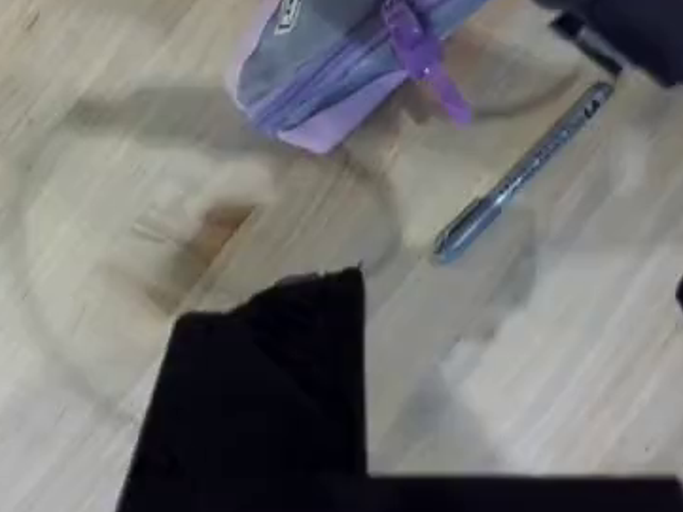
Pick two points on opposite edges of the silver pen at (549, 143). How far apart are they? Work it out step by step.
Actual span ≈ 14.6 cm
Edges: (436, 257), (612, 81)
Span in the image = sqrt((612 - 436)^2 + (257 - 81)^2) = 249 px
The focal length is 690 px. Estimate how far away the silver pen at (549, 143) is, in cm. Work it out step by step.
Distance from the camera = focal length * actual span / span in the image = 690 * 14.6 / 249 = 40.5 cm
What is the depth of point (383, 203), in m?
0.390
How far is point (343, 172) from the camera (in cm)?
38.5
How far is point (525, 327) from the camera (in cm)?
41.1
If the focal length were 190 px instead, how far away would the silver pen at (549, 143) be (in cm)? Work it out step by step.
Distance from the camera = focal length * actual span / span in the image = 190 * 14.6 / 249 = 11.1 cm
